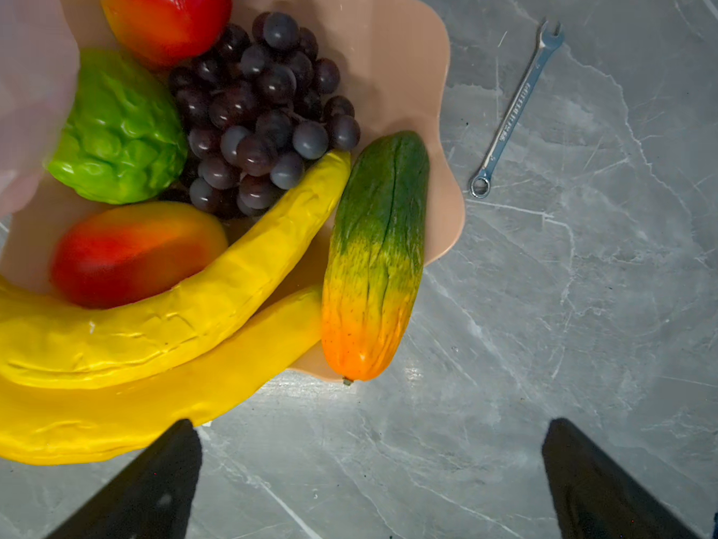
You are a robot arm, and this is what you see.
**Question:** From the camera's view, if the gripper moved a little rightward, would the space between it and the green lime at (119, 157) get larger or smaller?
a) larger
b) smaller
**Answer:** a

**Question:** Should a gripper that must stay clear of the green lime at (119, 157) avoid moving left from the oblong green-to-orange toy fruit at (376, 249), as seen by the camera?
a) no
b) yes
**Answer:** b

